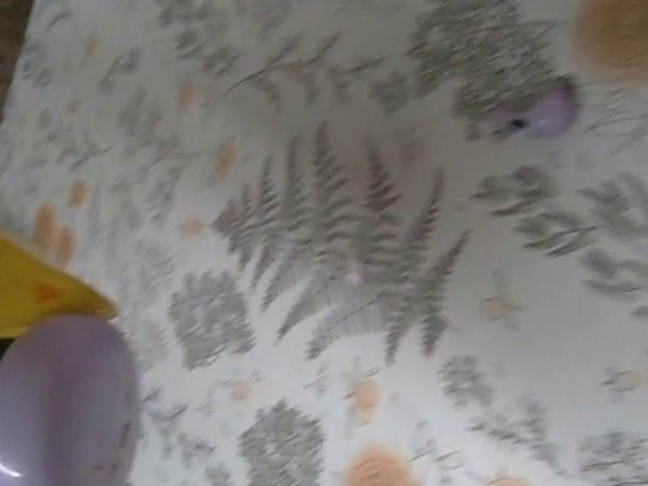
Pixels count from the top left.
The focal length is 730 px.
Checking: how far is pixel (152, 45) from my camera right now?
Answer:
45.4 cm
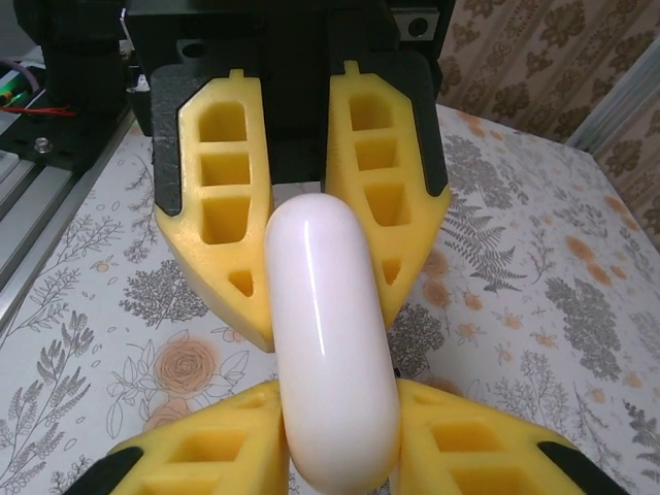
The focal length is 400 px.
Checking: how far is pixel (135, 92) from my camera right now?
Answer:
12.3 cm
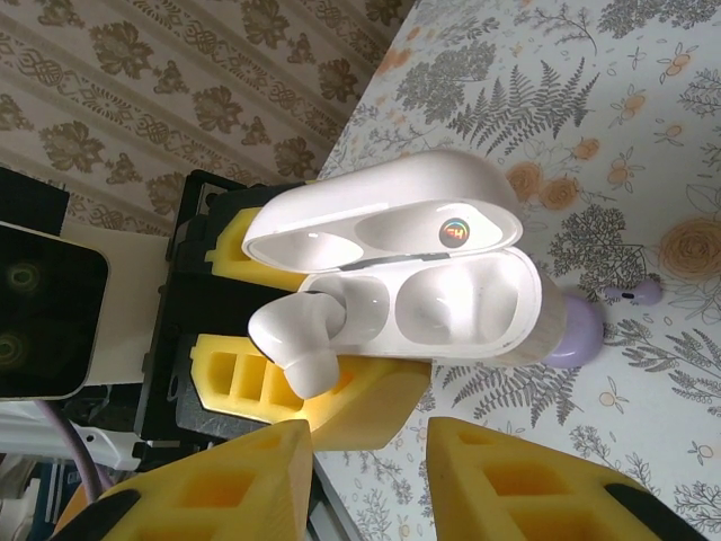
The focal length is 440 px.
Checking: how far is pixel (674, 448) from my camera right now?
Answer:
23.2 cm
